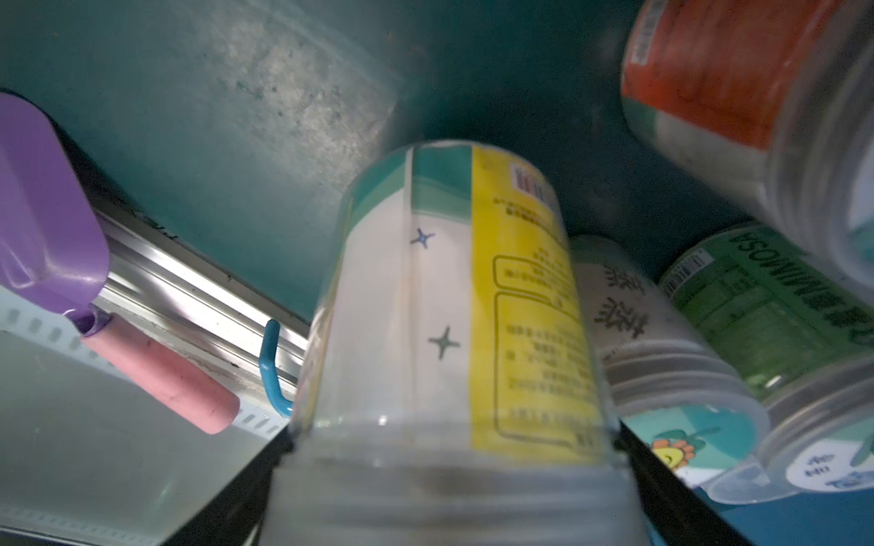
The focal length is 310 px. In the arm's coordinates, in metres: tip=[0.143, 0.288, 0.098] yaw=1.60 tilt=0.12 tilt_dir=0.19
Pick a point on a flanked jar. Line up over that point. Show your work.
Flanked jar: pixel (449, 307)
Going straight down, the gripper lands at: (442, 263)
Offset right in the picture ≈ -0.002 m
Offset up in the picture ≈ 0.048 m (measured in the arm's xy plane; from this camera angle, the point appears below the landing spot)
Picture right, in the arm's axes = (cos(yaw), sin(yaw)) = (cos(1.60), sin(1.60)) = (-0.029, 1.000)
Picture up, in the arm's axes = (-sin(yaw), cos(yaw)) = (-1.000, -0.029)
Move = offset right × picture right + offset up × picture up = -0.002 × (-0.029, 1.000) + 0.048 × (-1.000, -0.029) = (-0.048, -0.003) m
New position = tip + move = (0.143, 0.288) + (-0.048, -0.003) = (0.095, 0.285) m
Length of the move = √((-0.048)² + (-0.003)²) = 0.048 m
Lined up already (within 0.02 m)? 0.048 ≥ 0.02, so no
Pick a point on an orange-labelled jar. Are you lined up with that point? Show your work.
Orange-labelled jar: pixel (709, 70)
Going straight down, the gripper lands at: (442, 263)
Offset right in the picture ≈ 0.069 m
Offset up in the picture ≈ 0.090 m
Picture right, in the arm's axes = (cos(yaw), sin(yaw)) = (cos(1.60), sin(1.60)) = (-0.029, 1.000)
Picture up, in the arm's axes = (-sin(yaw), cos(yaw)) = (-1.000, -0.029)
Move = offset right × picture right + offset up × picture up = 0.069 × (-0.029, 1.000) + 0.090 × (-1.000, -0.029) = (-0.092, 0.066) m
New position = tip + move = (0.143, 0.288) + (-0.092, 0.066) = (0.051, 0.354) m
Length of the move = √((-0.092)² + 0.066²) = 0.113 m
Lined up (within 0.02 m)? 0.113 ≥ 0.02, so no
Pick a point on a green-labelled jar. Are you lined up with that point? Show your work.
Green-labelled jar: pixel (766, 303)
Going straight down, the gripper lands at: (442, 263)
Offset right in the picture ≈ 0.138 m
Offset up in the picture ≈ 0.009 m (measured in the arm's xy plane; from this camera angle, the point appears below the landing spot)
Picture right, in the arm's axes = (cos(yaw), sin(yaw)) = (cos(1.60), sin(1.60)) = (-0.029, 1.000)
Picture up, in the arm's axes = (-sin(yaw), cos(yaw)) = (-1.000, -0.029)
Move = offset right × picture right + offset up × picture up = 0.138 × (-0.029, 1.000) + 0.009 × (-1.000, -0.029) = (-0.013, 0.138) m
New position = tip + move = (0.143, 0.288) + (-0.013, 0.138) = (0.130, 0.426) m
Length of the move = √((-0.013)² + 0.138²) = 0.139 m
Lined up (within 0.02 m)? 0.139 ≥ 0.02, so no
